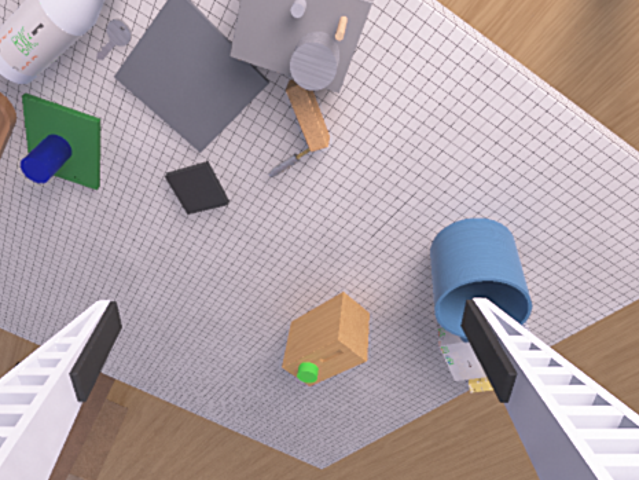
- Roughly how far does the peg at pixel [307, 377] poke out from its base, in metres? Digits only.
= 0.013
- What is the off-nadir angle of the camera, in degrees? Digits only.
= 40
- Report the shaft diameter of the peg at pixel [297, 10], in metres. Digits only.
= 0.009
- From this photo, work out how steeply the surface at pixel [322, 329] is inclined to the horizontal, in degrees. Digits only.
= 90
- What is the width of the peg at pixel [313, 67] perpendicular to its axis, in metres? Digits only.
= 0.035
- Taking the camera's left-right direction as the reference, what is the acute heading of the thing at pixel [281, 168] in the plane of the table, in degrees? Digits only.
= 37
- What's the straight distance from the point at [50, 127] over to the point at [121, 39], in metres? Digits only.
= 0.134
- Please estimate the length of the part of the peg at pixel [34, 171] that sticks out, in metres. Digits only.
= 0.048
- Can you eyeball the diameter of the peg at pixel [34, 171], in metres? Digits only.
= 0.030
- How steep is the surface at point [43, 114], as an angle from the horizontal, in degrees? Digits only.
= 0
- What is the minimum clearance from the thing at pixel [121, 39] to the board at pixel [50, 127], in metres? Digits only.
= 0.062
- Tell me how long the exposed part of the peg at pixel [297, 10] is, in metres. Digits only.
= 0.014
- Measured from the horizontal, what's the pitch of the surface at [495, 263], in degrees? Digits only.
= 90
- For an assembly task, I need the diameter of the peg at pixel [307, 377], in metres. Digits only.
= 0.025
